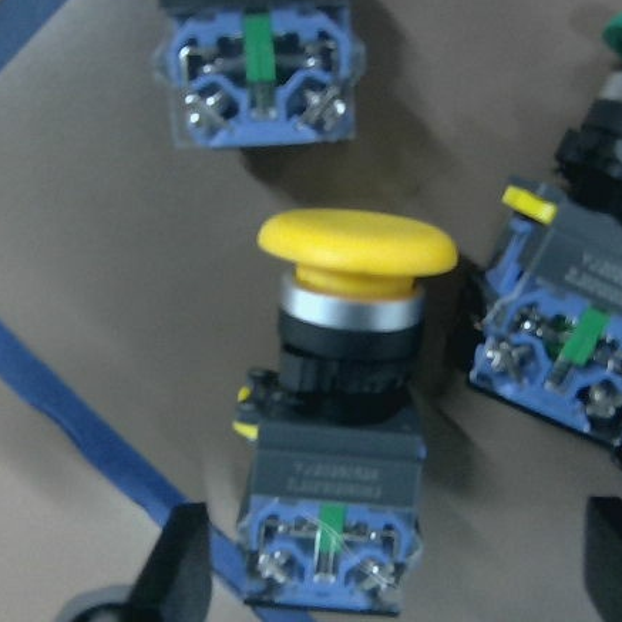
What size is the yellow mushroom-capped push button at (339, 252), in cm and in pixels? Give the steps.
Actual size ≈ 3.6 cm
Endpoints: (260, 245), (454, 263)
Size in pixels = √((454 − 260)² + (263 − 245)²) = 195 px
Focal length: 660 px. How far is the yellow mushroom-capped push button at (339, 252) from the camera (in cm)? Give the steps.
Distance from the camera = focal length × actual size ÷ size in pixels = 660 × 3.6 ÷ 195 = 12.2 cm
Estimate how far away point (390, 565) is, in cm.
13.3
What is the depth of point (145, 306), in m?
0.151
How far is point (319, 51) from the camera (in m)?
0.117
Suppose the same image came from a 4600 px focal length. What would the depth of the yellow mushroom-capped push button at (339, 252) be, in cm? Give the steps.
Distance from the camera = focal length × actual size ÷ size in pixels = 4600 × 3.6 ÷ 195 = 84.9 cm
